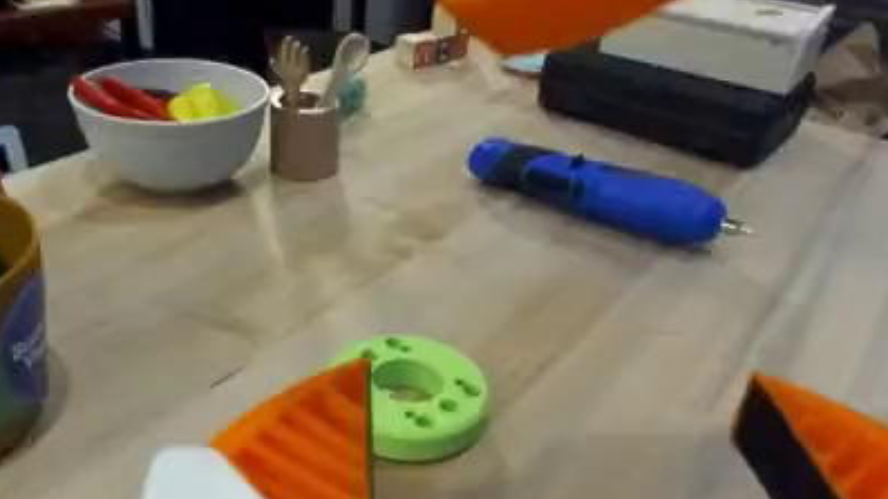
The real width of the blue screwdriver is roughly 44 millimeters.
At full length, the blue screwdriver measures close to 231 millimeters.
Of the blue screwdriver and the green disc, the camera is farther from the blue screwdriver.
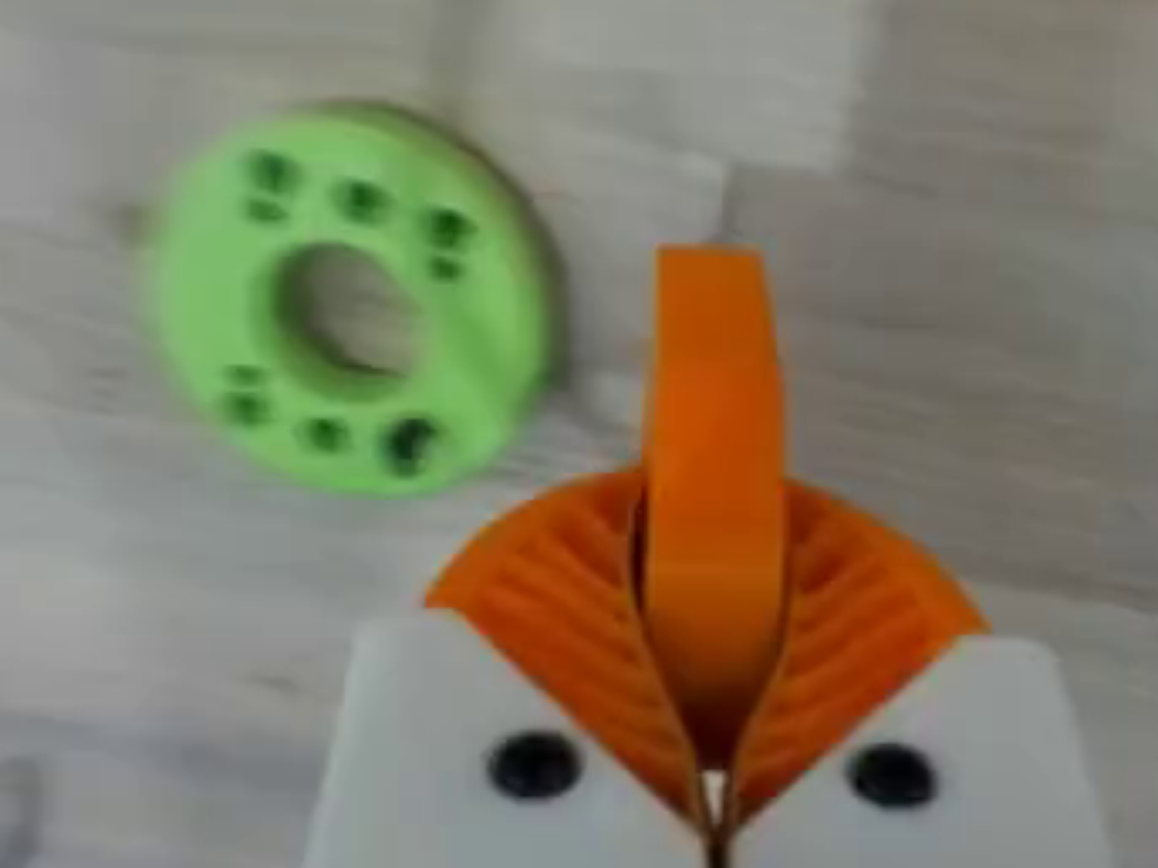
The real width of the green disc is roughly 89 millimeters.
